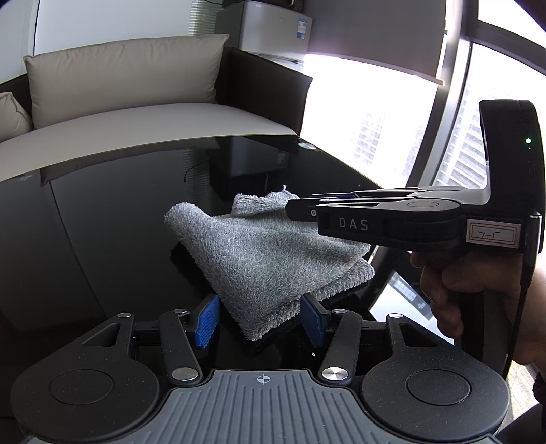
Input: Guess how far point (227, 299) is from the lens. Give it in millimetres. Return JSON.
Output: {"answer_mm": 176}
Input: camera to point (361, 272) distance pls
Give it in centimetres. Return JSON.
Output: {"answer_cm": 21.7}
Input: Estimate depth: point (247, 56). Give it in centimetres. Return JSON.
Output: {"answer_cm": 95.7}
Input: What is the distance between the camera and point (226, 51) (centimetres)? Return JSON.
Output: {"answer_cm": 104.6}
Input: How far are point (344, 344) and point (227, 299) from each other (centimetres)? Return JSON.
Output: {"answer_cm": 11.2}
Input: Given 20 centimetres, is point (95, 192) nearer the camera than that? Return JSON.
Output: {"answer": false}
